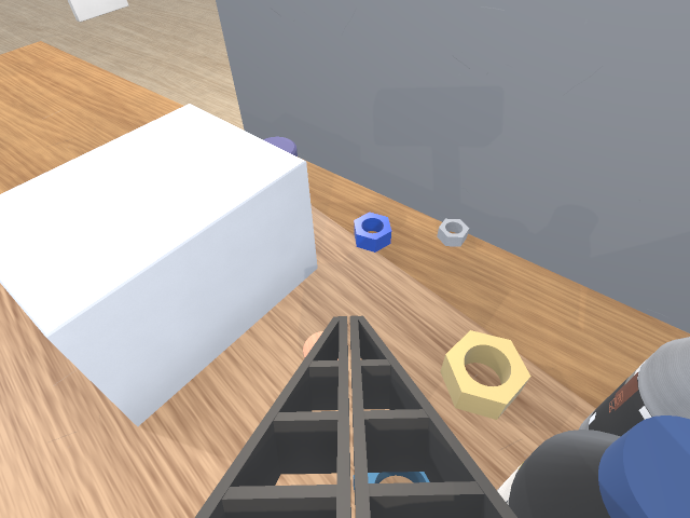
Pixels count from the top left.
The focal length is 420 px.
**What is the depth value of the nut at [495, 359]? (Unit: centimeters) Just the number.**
24.0

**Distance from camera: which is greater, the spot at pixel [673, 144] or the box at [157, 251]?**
spot at pixel [673, 144]

